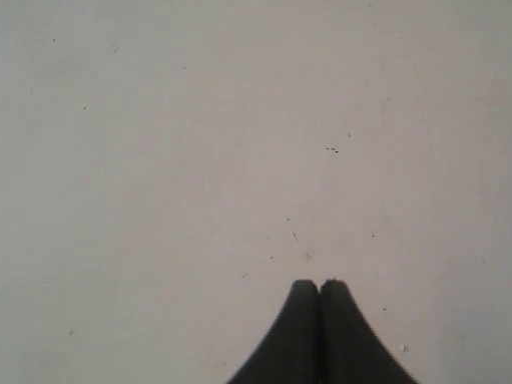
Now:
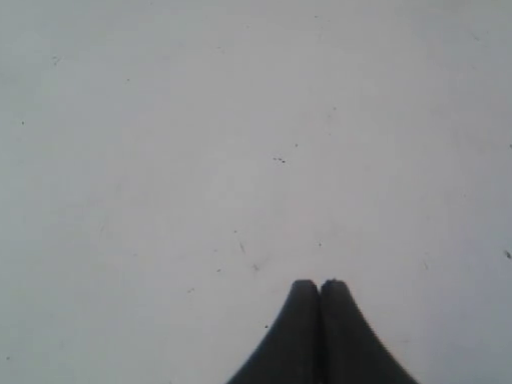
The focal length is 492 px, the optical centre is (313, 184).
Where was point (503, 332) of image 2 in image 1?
out of view
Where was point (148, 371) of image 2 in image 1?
[203, 352]
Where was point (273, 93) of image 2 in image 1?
[325, 84]
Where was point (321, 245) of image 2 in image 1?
[373, 237]
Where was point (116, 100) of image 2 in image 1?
[173, 88]
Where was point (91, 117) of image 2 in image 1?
[149, 105]
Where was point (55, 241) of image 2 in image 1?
[115, 222]
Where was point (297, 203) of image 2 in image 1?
[349, 194]
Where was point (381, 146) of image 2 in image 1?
[436, 139]
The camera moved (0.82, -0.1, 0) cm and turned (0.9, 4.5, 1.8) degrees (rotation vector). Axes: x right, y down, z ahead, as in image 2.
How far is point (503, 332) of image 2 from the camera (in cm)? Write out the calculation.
Same point in image 1: out of view, so can't triangulate
Depth ~ 21.4 cm
